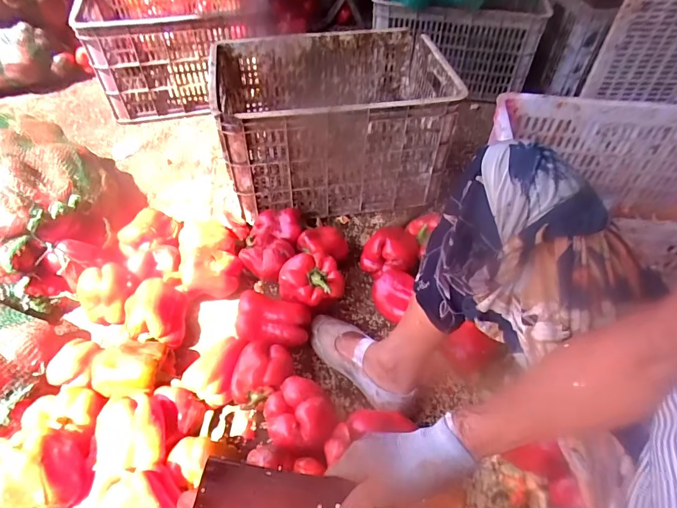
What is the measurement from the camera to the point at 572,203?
43.4 centimetres

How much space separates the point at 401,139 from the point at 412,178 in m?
0.134

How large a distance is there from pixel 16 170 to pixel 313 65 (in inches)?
27.89

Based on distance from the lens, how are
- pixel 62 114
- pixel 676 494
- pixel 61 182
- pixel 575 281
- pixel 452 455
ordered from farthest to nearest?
pixel 62 114 > pixel 61 182 > pixel 575 281 > pixel 452 455 > pixel 676 494

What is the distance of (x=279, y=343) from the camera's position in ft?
2.435

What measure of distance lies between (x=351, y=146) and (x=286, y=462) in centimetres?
63.7

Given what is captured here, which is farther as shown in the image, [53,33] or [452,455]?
[53,33]

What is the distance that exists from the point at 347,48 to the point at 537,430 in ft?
3.285

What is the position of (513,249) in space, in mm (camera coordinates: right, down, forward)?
(189, -5, 456)

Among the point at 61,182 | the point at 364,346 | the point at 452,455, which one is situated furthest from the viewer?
the point at 61,182

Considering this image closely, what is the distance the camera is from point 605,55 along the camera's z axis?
1.221m

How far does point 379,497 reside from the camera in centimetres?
38.2

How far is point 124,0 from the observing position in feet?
4.522

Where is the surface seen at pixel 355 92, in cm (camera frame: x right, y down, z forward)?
(4.8, -46.5, 121.9)

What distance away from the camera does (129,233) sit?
857mm

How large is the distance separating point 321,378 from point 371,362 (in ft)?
0.394

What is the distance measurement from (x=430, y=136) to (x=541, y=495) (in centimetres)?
68.6

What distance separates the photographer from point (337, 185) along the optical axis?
1.027m

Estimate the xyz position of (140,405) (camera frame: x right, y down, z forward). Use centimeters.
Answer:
(-27.8, 21.2, 59.2)

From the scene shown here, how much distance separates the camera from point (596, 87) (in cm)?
128.0

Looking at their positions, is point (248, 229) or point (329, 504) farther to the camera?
point (248, 229)

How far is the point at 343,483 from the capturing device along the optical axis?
40.6cm

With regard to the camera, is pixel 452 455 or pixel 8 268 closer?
pixel 452 455
